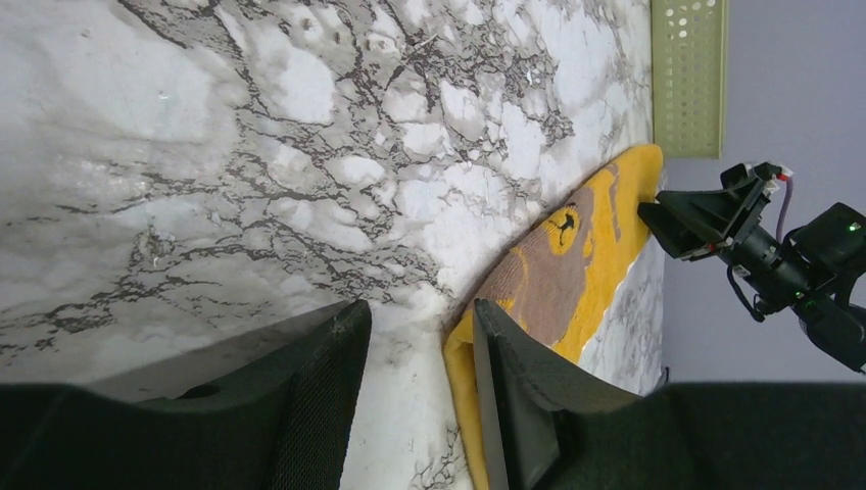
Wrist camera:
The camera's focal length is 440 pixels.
Estimate the camera's range to the towel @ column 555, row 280. Answer in cm.
=> 26.8 cm
Would a move to the left bring the gripper in line with the towel?
=> nope
